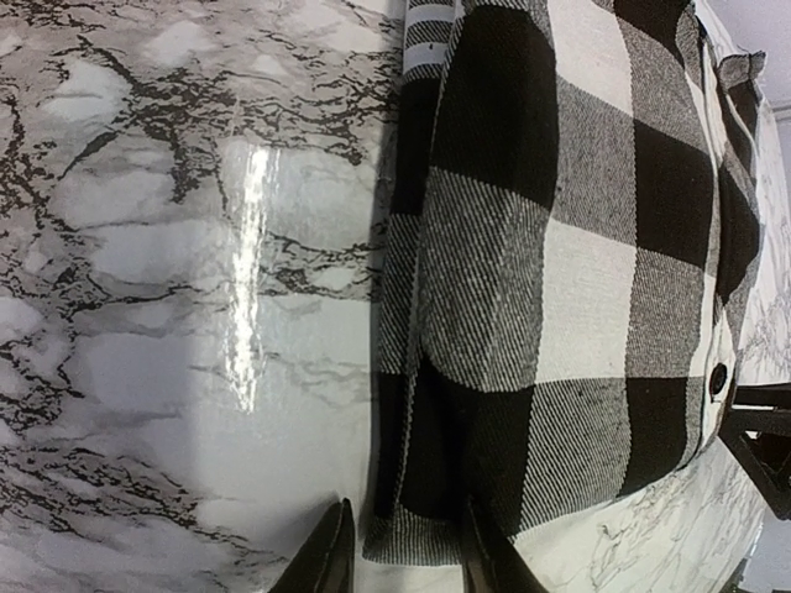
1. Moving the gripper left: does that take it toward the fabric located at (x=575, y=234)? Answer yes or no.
No
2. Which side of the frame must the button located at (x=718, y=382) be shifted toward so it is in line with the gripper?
Left
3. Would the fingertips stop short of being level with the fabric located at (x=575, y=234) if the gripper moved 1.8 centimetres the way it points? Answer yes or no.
Yes
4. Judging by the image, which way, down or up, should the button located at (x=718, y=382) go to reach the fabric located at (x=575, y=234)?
Up
